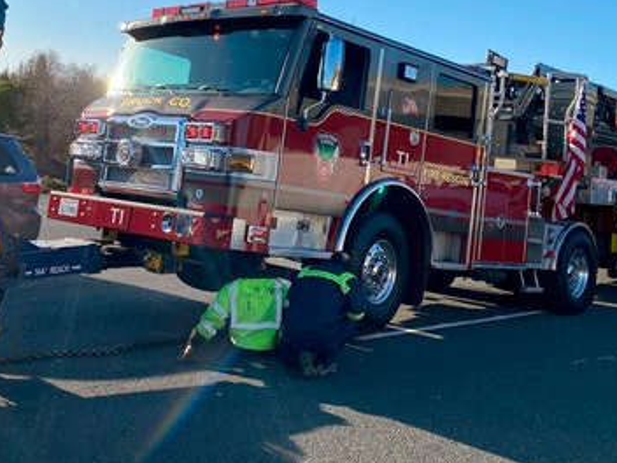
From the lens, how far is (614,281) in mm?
15465

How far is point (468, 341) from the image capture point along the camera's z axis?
8.36 metres

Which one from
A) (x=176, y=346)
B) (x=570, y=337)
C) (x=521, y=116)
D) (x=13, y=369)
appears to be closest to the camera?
(x=13, y=369)

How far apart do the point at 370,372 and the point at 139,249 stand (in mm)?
2246

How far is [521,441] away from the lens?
5.27 meters

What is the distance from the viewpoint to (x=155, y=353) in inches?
256

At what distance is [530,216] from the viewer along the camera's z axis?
10283 mm

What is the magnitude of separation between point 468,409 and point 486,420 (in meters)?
0.23

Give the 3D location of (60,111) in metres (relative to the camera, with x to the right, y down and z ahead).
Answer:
(-11.91, -5.77, 39.42)

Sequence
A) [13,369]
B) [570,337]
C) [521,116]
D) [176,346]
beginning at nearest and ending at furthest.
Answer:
[13,369]
[176,346]
[570,337]
[521,116]

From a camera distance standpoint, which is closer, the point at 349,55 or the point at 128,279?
the point at 349,55

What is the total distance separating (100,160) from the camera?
733cm

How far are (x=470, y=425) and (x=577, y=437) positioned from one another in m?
0.67

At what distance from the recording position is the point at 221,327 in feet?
20.7

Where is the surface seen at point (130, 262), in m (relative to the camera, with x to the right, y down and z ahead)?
(-1.55, 0.27, 7.20)

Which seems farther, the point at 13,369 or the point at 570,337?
the point at 570,337

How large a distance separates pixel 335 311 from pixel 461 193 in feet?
11.1

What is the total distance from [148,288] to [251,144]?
3.60 metres

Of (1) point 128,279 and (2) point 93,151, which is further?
(1) point 128,279

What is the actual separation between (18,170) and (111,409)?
167 cm

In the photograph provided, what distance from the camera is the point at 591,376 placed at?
24.0 ft

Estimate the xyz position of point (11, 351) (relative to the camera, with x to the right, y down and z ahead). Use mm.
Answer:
(-2216, 896, 6073)

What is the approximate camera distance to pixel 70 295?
866 centimetres
